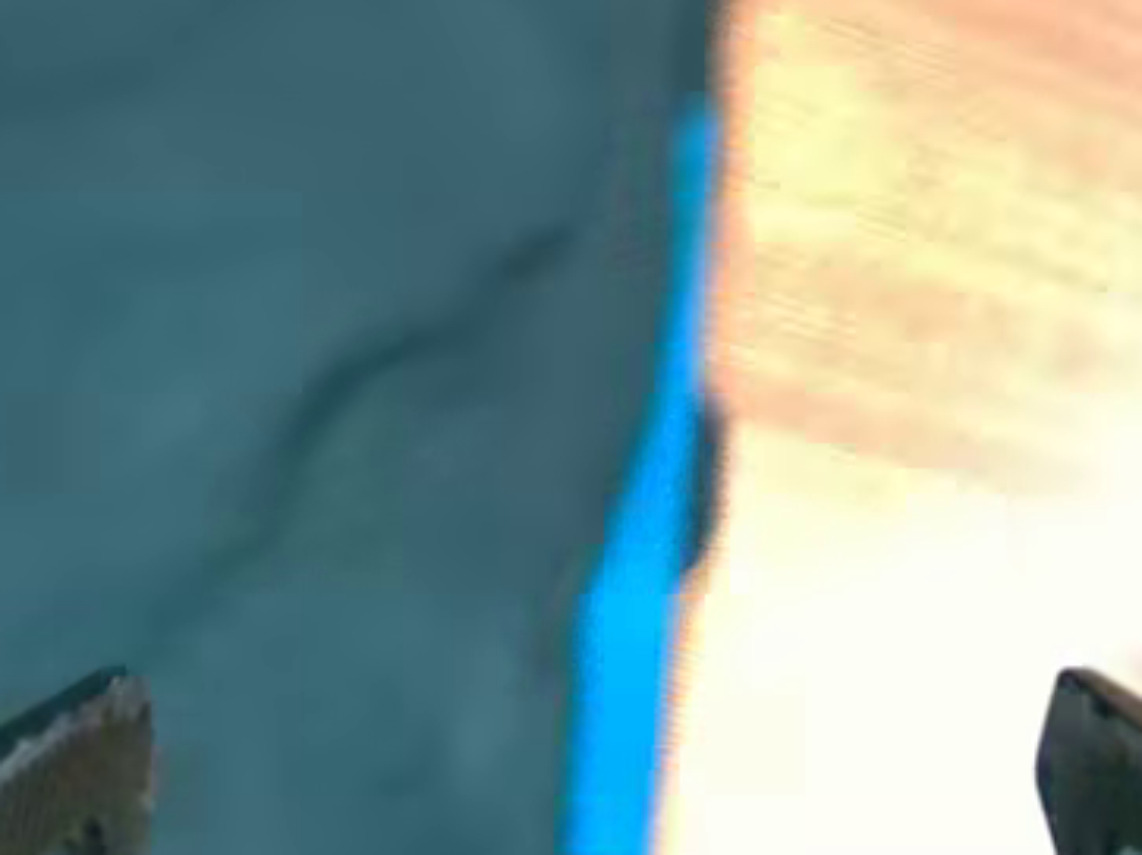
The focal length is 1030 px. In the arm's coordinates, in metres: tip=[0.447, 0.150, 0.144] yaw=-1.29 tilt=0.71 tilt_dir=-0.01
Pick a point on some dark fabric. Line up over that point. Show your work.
Dark fabric: pixel (136, 262)
Spot straight below the gripper: (466, 648)
Offset right in the image ≈ -0.065 m
Offset up in the image ≈ 0.069 m
Image right, in the arm's axes = (cos(yaw), sin(yaw)) = (cos(-1.29), sin(-1.29)) = (0.277, -0.961)
Image up, in the arm's axes = (-sin(yaw), cos(yaw)) = (0.961, 0.277)
Move = offset right × image right + offset up × image up = -0.065 × (0.277, -0.961) + 0.069 × (0.961, 0.277) = (0.048, 0.082) m
Goal = tip + move = (0.447, 0.150) + (0.048, 0.082) = (0.495, 0.232) m
Distance to move = √(0.048² + 0.082²) = 0.095 m
Lined up to begin with (within 0.02 m)? 0.095 ≥ 0.02, so no
